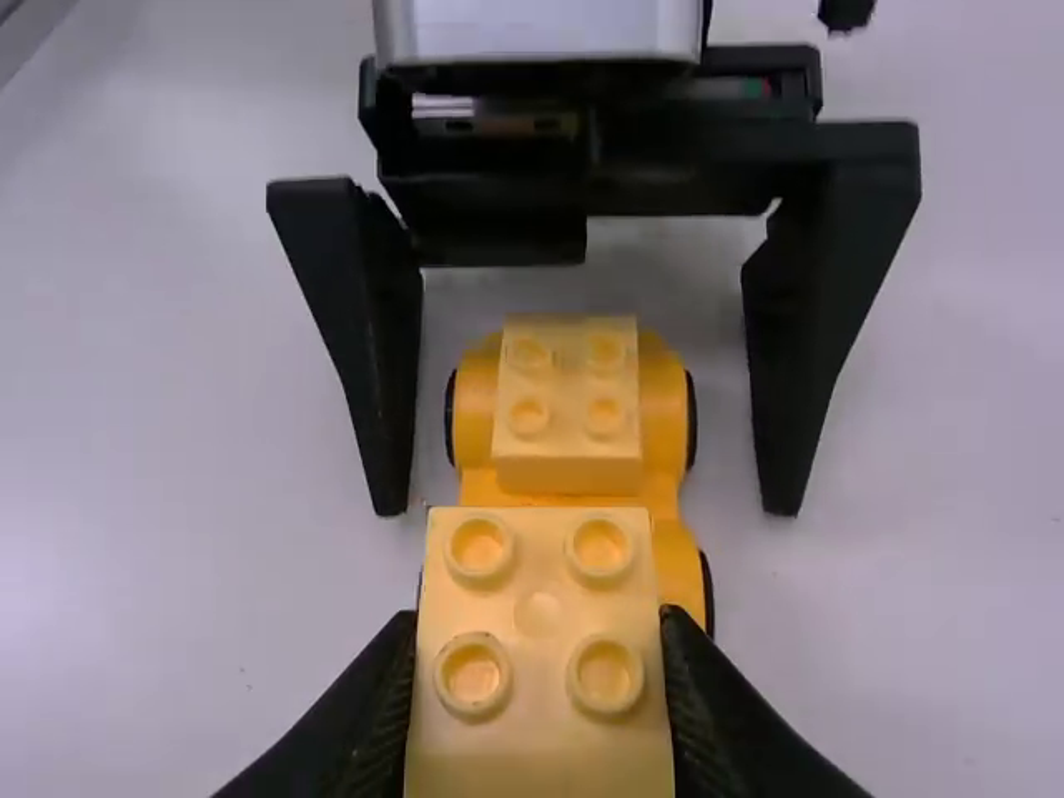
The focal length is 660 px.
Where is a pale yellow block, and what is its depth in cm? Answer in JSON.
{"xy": [567, 436], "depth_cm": 13.8}
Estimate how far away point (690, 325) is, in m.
0.201
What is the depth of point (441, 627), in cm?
9.1
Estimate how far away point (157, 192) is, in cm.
25.1
